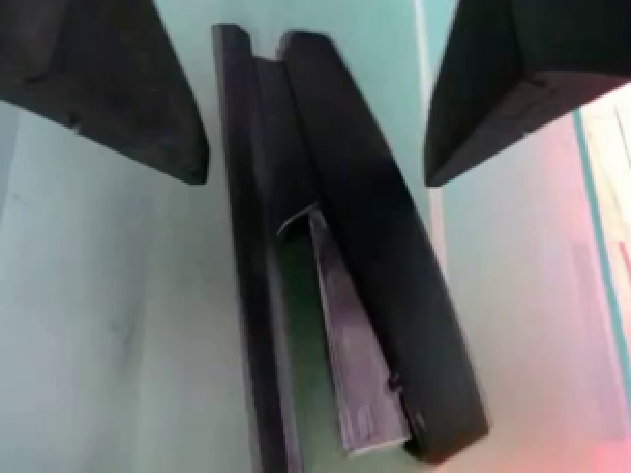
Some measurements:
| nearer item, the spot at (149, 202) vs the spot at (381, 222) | the spot at (381, 222) |
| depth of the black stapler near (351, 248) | 3.9 inches |
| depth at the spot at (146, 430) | 4.7 inches |
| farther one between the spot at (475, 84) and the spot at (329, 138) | the spot at (329, 138) |
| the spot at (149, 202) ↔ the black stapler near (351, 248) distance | 2.8 inches |
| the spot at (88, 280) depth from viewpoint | 5.1 inches |
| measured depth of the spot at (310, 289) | 3.9 inches |
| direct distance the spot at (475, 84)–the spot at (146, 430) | 4.7 inches |
